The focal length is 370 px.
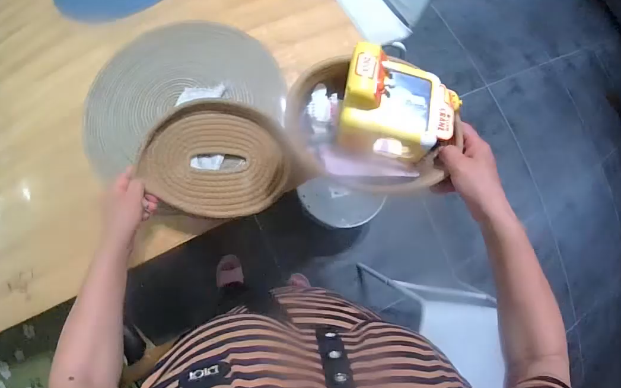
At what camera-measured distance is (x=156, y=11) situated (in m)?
0.587

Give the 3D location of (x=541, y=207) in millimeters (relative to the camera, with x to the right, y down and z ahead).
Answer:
(998, 31, 1341)

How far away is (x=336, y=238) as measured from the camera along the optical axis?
1.304m

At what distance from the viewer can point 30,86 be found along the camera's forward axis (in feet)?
1.759

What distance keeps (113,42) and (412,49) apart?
1.256 metres

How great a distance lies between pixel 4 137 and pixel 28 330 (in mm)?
526

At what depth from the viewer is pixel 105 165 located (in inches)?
20.74

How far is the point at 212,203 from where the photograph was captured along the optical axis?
49.7cm

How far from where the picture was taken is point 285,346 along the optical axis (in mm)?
268

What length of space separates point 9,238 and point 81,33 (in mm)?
418

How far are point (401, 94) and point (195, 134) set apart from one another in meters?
0.306

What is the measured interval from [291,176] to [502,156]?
47.94 inches

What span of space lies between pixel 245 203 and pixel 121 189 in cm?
17.4

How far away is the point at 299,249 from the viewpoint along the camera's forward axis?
49.34 inches

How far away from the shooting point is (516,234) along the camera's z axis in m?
0.336

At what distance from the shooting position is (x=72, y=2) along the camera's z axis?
1.873 feet

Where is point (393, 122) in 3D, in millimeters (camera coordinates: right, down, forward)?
(85, -72, 362)

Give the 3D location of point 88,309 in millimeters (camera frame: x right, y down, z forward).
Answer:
(-236, 124, 328)
